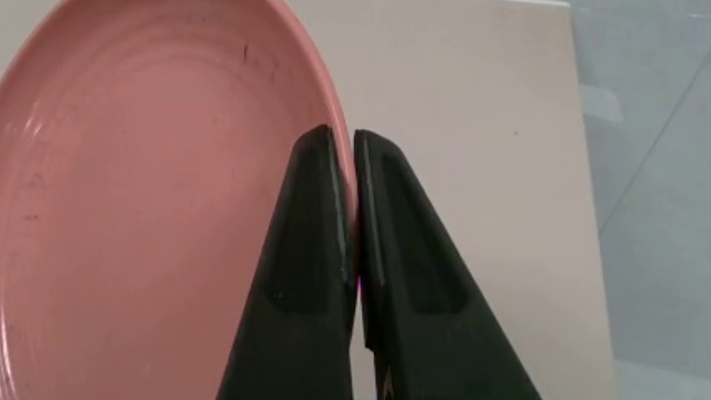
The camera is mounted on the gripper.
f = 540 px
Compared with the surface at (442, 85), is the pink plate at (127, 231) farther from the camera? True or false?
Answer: false
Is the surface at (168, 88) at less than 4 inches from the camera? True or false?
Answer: false
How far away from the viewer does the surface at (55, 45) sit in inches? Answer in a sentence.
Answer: From where the picture was taken, the surface at (55, 45) is about 7.3 inches away.
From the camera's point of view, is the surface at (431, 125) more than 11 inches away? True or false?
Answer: true
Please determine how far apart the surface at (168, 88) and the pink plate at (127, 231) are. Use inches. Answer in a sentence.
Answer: The surface at (168, 88) and the pink plate at (127, 231) sit about 2.0 inches from each other.
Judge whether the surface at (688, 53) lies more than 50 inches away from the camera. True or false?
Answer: false
